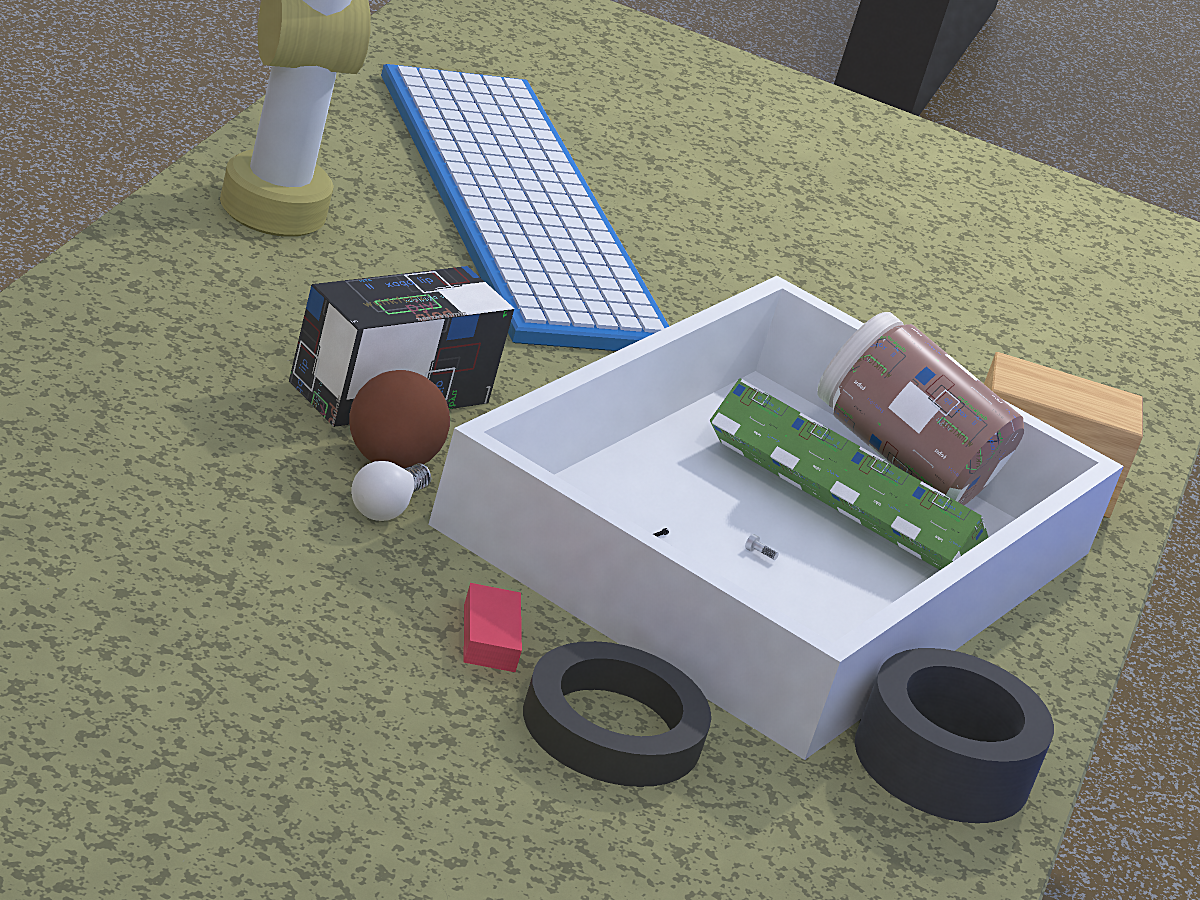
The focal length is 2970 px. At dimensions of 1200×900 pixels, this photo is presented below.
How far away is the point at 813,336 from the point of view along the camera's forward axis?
2.191 metres

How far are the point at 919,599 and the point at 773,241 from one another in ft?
2.077

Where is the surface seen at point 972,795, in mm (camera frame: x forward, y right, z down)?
(1794, 225, 208)

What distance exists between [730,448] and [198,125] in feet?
6.738

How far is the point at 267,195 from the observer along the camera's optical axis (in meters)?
2.205

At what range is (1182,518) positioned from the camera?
3.783m

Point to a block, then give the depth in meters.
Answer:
(492,627), 1.824 meters

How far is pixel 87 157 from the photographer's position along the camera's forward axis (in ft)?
12.662

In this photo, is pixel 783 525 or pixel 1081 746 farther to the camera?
pixel 783 525

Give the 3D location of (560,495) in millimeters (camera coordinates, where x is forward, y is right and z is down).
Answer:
(1866, -25, 29)

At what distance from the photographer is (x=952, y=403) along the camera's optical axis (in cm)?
203.6

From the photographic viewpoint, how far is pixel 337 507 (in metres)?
1.926

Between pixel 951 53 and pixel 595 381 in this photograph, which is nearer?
pixel 595 381

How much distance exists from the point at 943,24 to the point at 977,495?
248.8 centimetres

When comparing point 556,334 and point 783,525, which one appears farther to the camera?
point 556,334

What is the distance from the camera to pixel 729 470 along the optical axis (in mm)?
2092

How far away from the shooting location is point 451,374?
6.728ft

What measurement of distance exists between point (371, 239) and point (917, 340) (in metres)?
0.447
